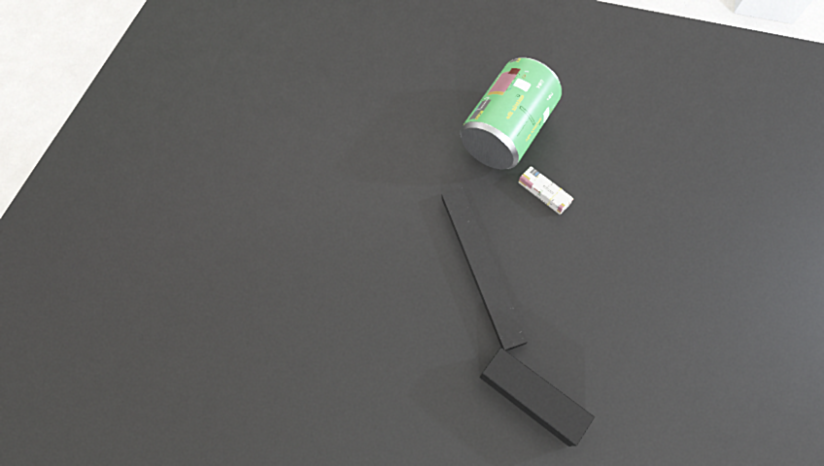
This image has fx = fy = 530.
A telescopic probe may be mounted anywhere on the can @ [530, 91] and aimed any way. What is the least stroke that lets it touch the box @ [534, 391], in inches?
8
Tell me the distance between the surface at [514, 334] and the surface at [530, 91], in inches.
10
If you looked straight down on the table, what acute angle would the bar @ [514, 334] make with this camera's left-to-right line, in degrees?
72
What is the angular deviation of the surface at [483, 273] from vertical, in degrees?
90
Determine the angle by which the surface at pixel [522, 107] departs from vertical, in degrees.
67
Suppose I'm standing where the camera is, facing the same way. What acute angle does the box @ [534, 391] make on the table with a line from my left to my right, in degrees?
38
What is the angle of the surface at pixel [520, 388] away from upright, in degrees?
90
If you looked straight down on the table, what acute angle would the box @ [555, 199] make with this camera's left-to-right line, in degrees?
44
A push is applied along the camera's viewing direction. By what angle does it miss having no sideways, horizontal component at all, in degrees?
23
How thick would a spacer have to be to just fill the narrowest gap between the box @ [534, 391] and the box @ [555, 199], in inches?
7
